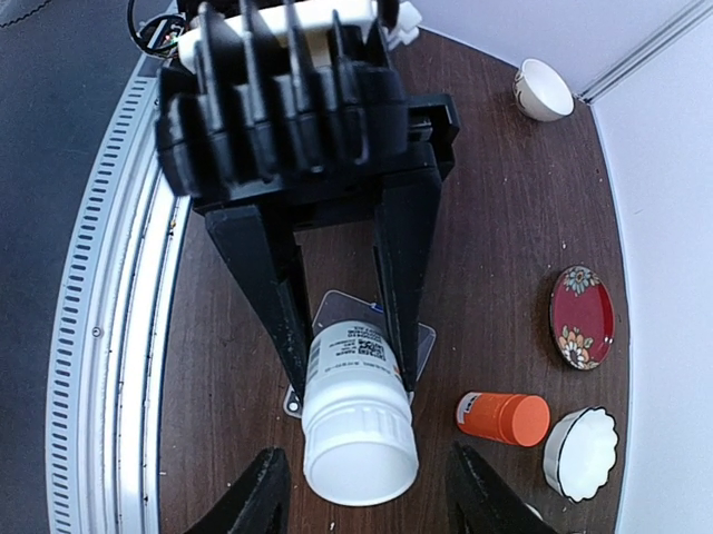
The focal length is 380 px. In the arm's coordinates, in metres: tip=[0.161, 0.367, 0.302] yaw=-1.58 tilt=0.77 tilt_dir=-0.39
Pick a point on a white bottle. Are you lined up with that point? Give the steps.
White bottle: at (360, 442)
Going straight down, the gripper lands at: (368, 466)
Offset right in the image ≈ -0.006 m
Offset up in the image ≈ 0.010 m
Image right, in the arm's axes = (cos(yaw), sin(yaw)) = (cos(-1.58), sin(-1.58)) = (-0.009, -1.000)
Image up, in the arm's axes = (-sin(yaw), cos(yaw)) = (1.000, -0.009)
Move = offset right × image right + offset up × image up = -0.006 × (-0.009, -1.000) + 0.010 × (1.000, -0.009) = (0.010, 0.006) m
Goal = tip + move = (0.161, 0.367) + (0.010, 0.006) = (0.171, 0.373) m
Distance to move = √(0.010² + 0.006²) = 0.012 m
Lined up (within 0.02 m)? 0.012 < 0.02, so yes
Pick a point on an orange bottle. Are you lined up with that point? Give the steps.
Orange bottle: at (508, 417)
Going straight down, the gripper lands at: (368, 466)
Offset right in the image ≈ 0.209 m
Offset up in the image ≈ -0.025 m (as if seen from straight overhead; perspective puts the point's pixel above the landing spot)
Image right, in the arm's axes = (cos(yaw), sin(yaw)) = (cos(-1.58), sin(-1.58)) = (-0.009, -1.000)
Image up, in the arm's axes = (-sin(yaw), cos(yaw)) = (1.000, -0.009)
Move = offset right × image right + offset up × image up = 0.209 × (-0.009, -1.000) + (-0.025) × (1.000, -0.009) = (-0.027, -0.209) m
Goal = tip + move = (0.161, 0.367) + (-0.027, -0.209) = (0.134, 0.158) m
Distance to move = √((-0.027)² + (-0.209)²) = 0.211 m
Lined up (within 0.02 m)? 0.211 ≥ 0.02, so no
